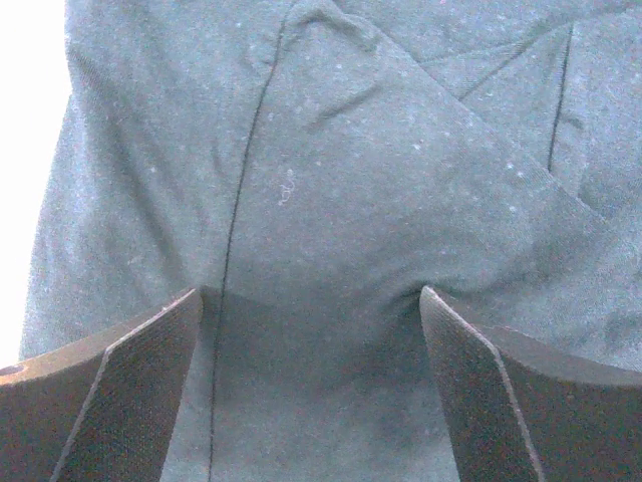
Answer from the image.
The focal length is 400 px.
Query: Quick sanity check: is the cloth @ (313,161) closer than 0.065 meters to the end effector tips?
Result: Yes.
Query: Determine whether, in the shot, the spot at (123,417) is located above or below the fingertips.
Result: Below.
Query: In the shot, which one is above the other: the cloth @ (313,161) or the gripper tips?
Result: The cloth @ (313,161).
